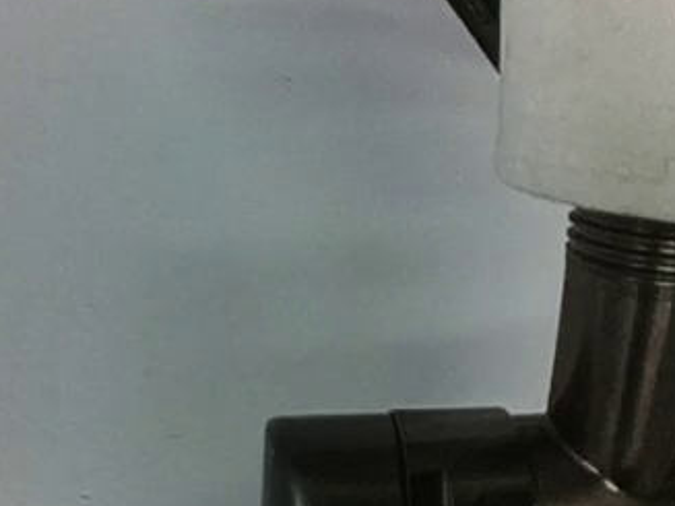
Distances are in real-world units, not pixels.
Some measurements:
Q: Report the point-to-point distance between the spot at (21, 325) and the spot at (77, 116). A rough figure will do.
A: ~8 centimetres.
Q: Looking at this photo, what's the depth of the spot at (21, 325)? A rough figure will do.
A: ~22 centimetres.
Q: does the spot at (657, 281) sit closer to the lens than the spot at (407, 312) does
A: Yes.
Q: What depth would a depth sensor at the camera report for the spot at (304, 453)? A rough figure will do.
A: ~8 centimetres.
